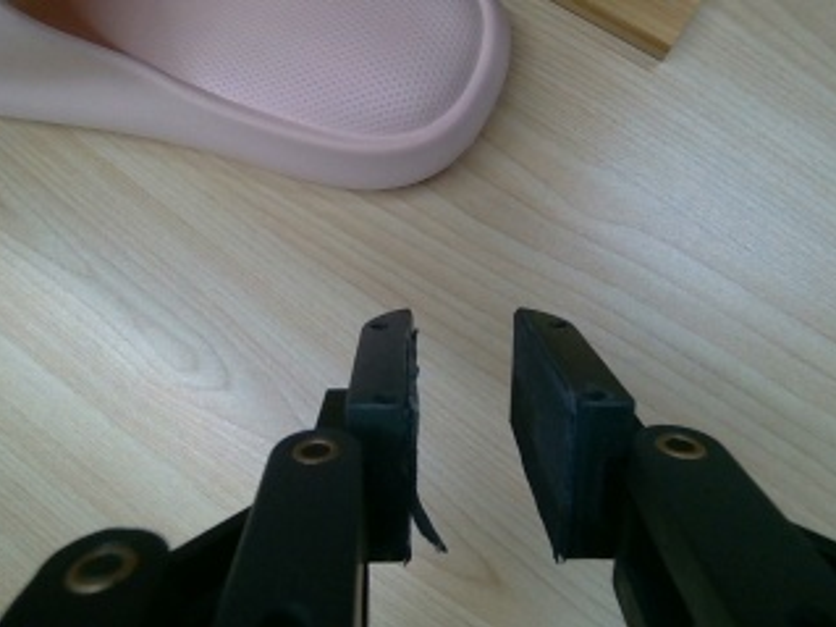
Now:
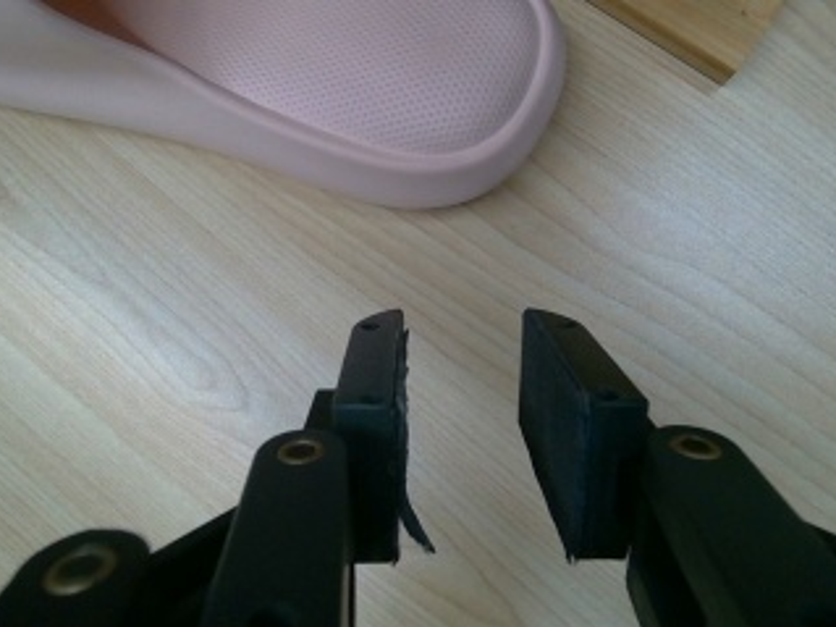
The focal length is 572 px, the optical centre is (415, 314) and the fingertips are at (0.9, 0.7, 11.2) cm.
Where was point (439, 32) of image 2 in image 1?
[388, 21]
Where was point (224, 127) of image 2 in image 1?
[194, 121]
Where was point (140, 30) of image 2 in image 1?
[110, 33]
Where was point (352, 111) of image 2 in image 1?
[311, 99]
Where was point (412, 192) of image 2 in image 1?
[373, 173]
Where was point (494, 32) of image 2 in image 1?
[438, 19]
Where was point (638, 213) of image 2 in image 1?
[588, 184]
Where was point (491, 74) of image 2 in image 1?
[437, 57]
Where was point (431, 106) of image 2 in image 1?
[383, 90]
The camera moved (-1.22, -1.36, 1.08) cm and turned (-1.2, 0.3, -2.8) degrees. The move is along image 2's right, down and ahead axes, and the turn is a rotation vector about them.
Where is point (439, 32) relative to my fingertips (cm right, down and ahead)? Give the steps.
Match in image 1: (388, 21)
Lens distortion: small
Without the rotation = (388, 21) rotated by (1.2, -0.3, 2.8) degrees = (399, 5)
Parallax in x = 399 − 439 = -40 px
Pixels from centre = 399 − 415 = -16 px
Depth = (focal length × move right − pixels from centre × move ahead) ÷ parallax = (572 × (-1.22) − (-16) × 1.08) ÷ (-40) = (-697.84 − (-17.28)) ÷ (-40) = -680.56 ÷ (-40) = 17.0 cm
Right of the camera = (x − centre x) × depth ÷ focal length = (439 − 415) × 17.0 ÷ 572 = 0.7 cm
Down from the camera = (y − centre y) × depth ÷ focal length = (32 − 314) × 17.0 ÷ 572 = -8.4 cm
From the fingertips = (right, down, depth) − fingertips = (0.7, -8.4, 17.0) − (0.9, 0.7, 11.2) = (-0.2, -9.1, 5.8) cm
Between the fingers? no
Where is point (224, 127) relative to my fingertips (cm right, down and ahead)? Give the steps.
Match in image 1: (194, 121)
Lens distortion: small
Without the rotation = (194, 121) rotated by (1.2, -0.3, 2.8) degrees = (199, 96)
Parallax in y = 96 − 127 = -31 px
Pixels from centre = 96 − 314 = -218 px
Depth = (focal length × move down − pixels from centre × move ahead) ÷ parallax = (572 × (-1.36) − (-218) × 1.08) ÷ (-31) = (-777.92 − (-235.44)) ÷ (-31) = -542.48 ÷ (-31) = 17.5 cm
Right of the camera = (x − centre x) × depth ÷ focal length = (224 − 415) × 17.5 ÷ 572 = -5.8 cm
Down from the camera = (y − centre y) × depth ÷ focal length = (127 − 314) × 17.5 ÷ 572 = -5.7 cm
From the fingertips = (right, down, depth) − fingertips = (-5.8, -5.7, 17.5) − (0.9, 0.7, 11.2) = (-6.7, -6.4, 6.3) cm
Between the fingers? no
